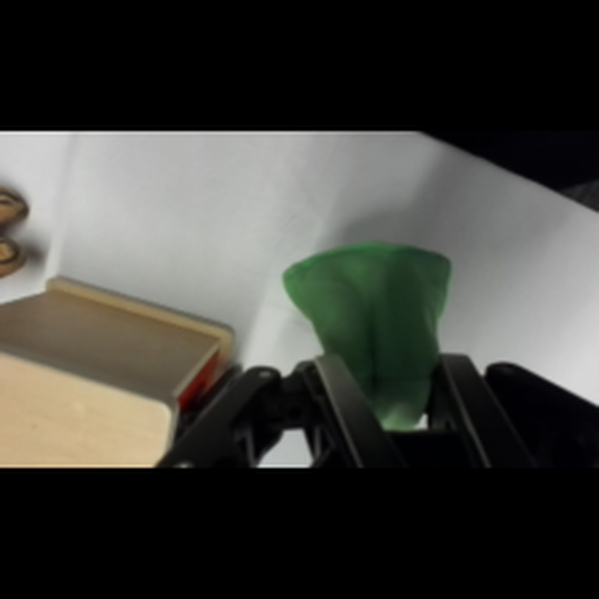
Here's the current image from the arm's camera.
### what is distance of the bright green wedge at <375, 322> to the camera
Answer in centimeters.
The camera is 12.7 centimeters from the bright green wedge at <375, 322>.

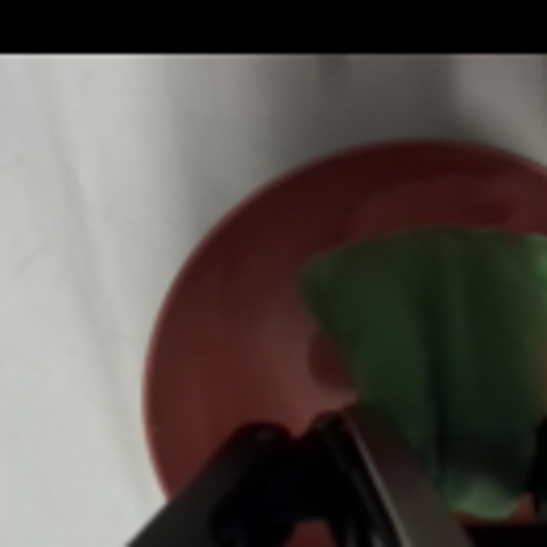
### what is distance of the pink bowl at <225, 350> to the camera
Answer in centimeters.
The camera is 19.4 centimeters from the pink bowl at <225, 350>.

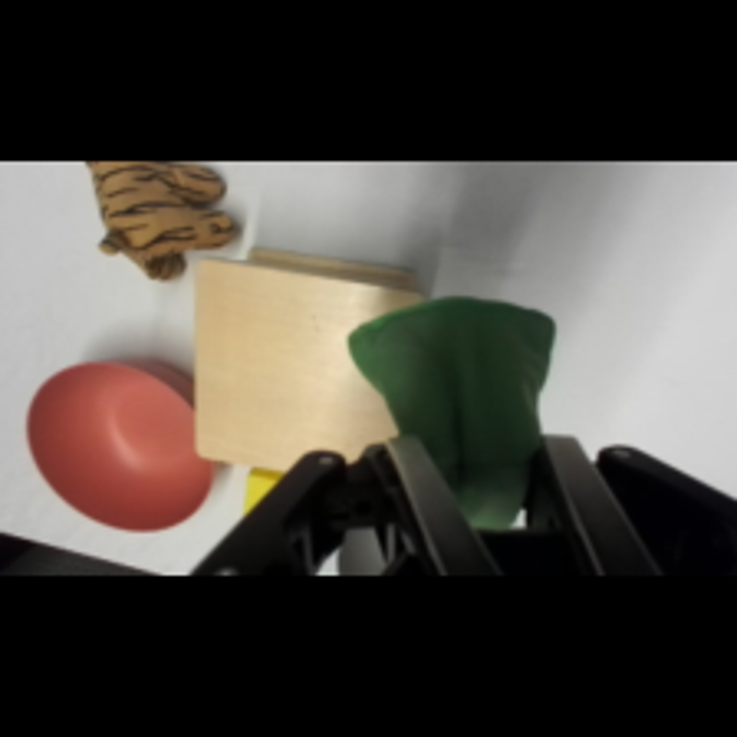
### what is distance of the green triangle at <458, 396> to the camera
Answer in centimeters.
The camera is 12.6 centimeters from the green triangle at <458, 396>.

